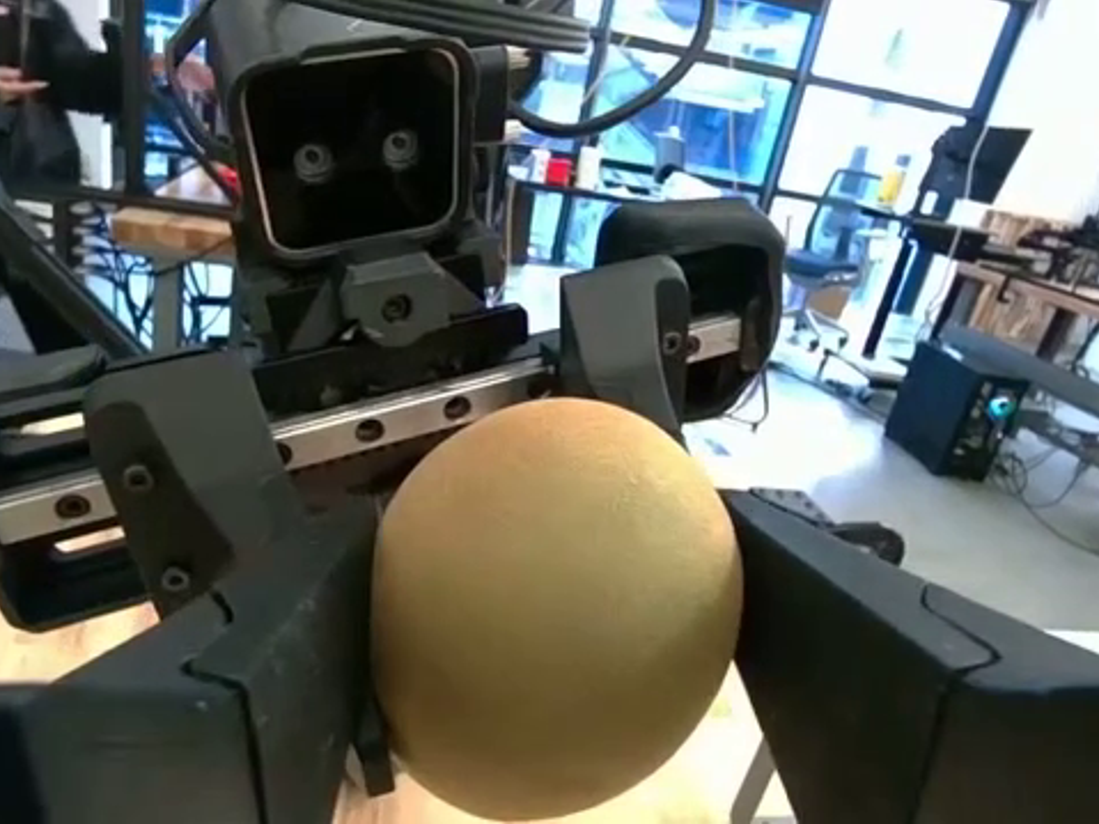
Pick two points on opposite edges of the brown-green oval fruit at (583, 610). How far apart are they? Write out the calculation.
Real size ≈ 4.4 cm
Endpoints: (372, 610), (739, 610)
Apparent size = 739 − 372 = 367 px
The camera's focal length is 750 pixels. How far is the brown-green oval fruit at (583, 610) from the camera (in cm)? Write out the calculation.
Depth = focal length × real size / apparent size = 750 × 4.4 / 367 = 9.0 cm
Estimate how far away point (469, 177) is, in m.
0.166
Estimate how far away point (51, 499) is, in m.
0.142
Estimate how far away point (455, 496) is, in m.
0.088
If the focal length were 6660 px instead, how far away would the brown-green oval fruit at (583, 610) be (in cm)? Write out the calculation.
Depth = focal length × real size / apparent size = 6660 × 4.4 / 367 = 79.8 cm
